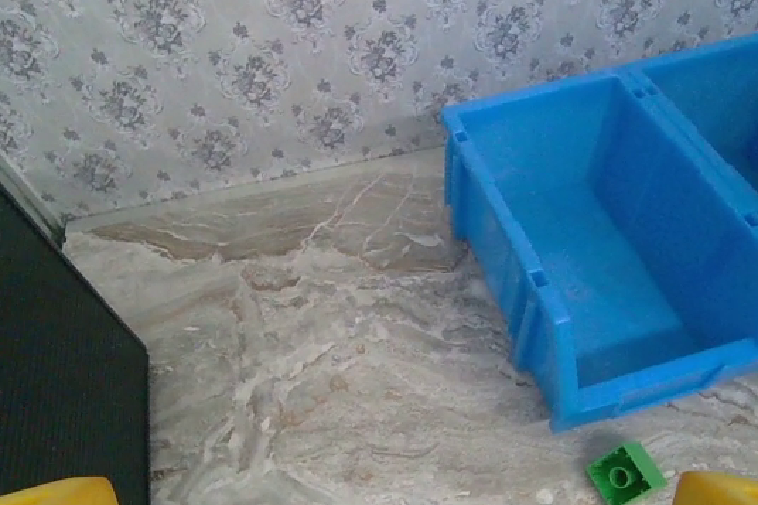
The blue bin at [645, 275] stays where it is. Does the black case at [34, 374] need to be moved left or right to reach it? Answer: right
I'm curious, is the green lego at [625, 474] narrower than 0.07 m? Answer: yes
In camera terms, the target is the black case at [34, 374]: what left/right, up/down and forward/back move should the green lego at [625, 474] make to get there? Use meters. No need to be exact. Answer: left: 0.33 m, up: 0.08 m and back: 0.09 m
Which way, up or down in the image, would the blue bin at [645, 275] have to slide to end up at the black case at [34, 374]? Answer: down
